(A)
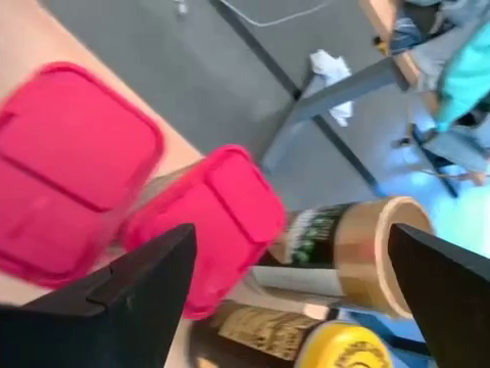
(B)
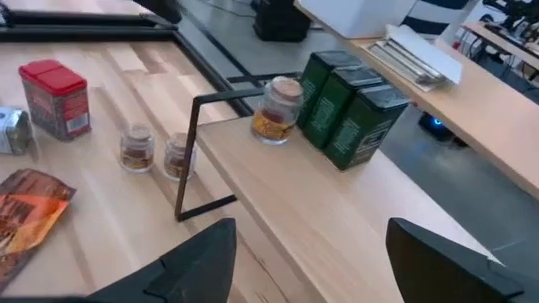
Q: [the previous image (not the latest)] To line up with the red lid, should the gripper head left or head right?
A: left
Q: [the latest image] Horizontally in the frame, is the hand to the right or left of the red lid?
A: right
